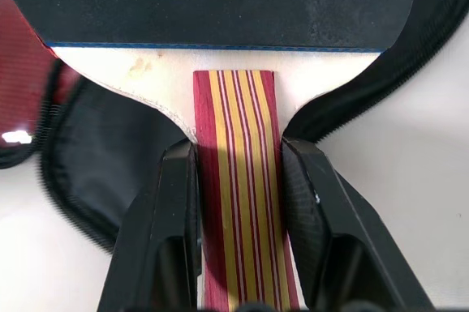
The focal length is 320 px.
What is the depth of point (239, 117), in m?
0.087
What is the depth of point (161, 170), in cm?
7.6
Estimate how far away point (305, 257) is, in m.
0.070
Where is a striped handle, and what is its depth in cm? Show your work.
Location: (247, 265)
Edges: (202, 192), (279, 189)
Size in pixels = sqrt((279 - 202)^2 + (192 - 189)^2) = 77 px
Actual size ≈ 2.0 cm
Depth = focal length * actual size / size in pixels = 320 * 2.0 / 77 = 8.3 cm
